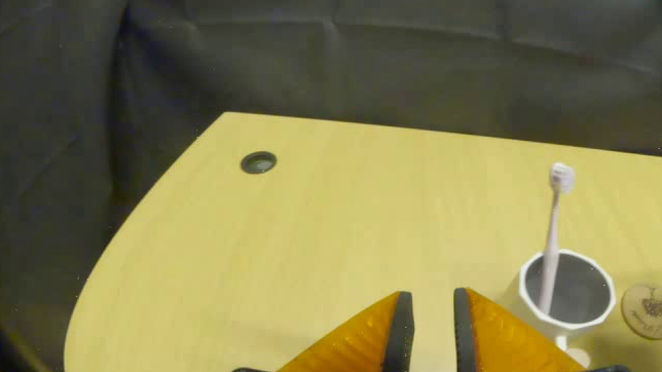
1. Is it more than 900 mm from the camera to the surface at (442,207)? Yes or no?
no
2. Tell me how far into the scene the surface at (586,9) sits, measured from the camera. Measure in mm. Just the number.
372
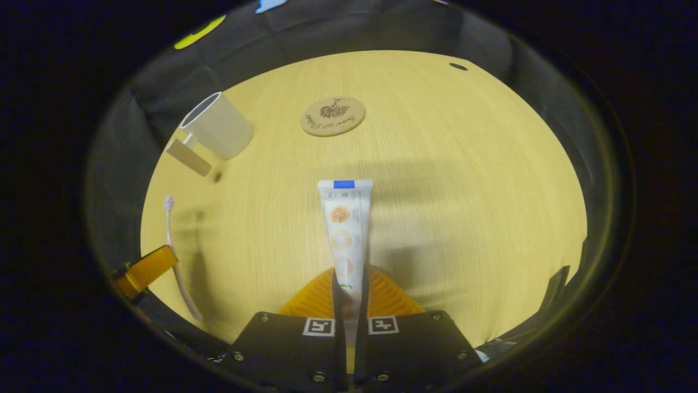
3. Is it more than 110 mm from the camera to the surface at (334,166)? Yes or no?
yes
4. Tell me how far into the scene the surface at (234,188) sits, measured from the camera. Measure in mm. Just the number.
203
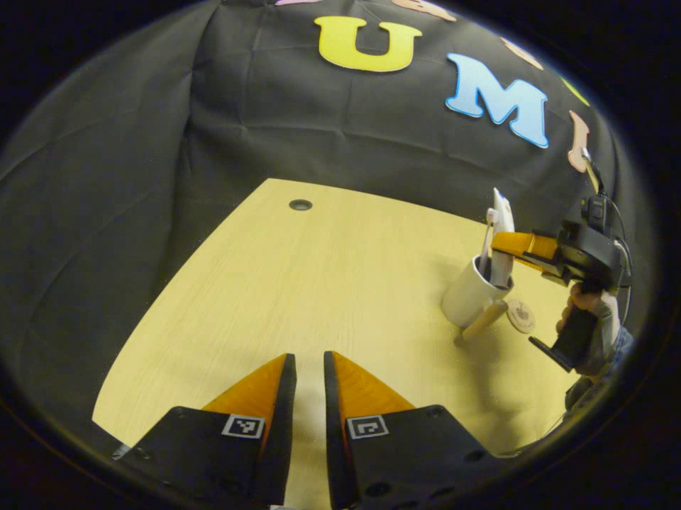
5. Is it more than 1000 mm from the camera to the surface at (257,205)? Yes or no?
no
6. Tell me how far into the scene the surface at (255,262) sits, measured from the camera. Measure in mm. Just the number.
396
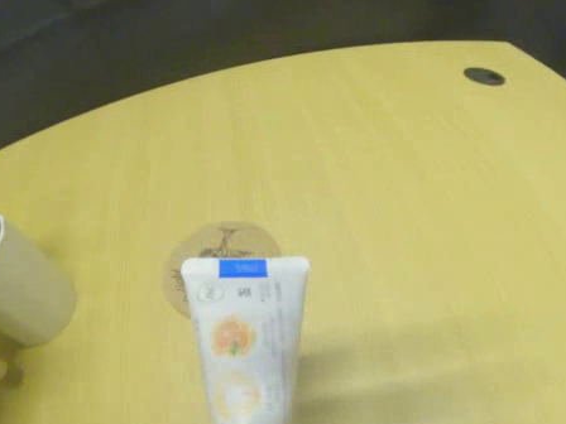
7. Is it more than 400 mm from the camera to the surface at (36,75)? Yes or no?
yes
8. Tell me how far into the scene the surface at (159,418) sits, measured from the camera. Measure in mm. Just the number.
225
